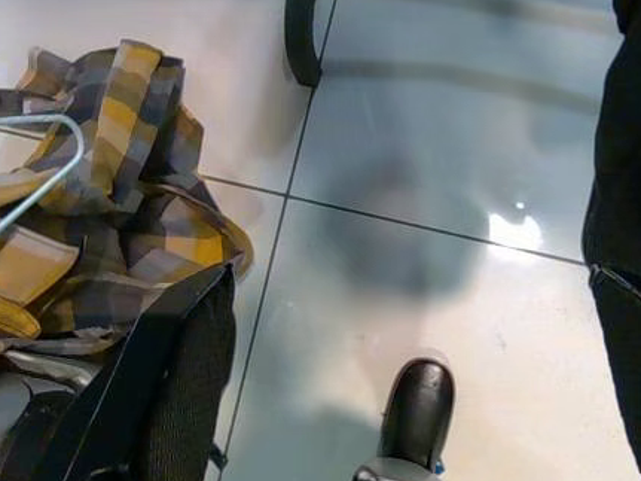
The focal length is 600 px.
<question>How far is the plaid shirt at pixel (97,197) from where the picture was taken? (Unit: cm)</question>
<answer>about 51.4 cm</answer>
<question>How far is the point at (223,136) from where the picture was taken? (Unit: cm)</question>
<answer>about 71.9 cm</answer>
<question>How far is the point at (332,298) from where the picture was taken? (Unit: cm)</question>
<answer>about 69.3 cm</answer>
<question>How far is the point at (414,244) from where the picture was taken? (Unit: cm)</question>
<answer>about 67.9 cm</answer>
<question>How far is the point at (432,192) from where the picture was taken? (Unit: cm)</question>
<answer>about 67.8 cm</answer>
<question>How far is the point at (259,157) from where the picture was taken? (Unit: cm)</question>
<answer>about 71.2 cm</answer>
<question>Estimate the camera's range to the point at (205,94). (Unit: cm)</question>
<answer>about 72.3 cm</answer>
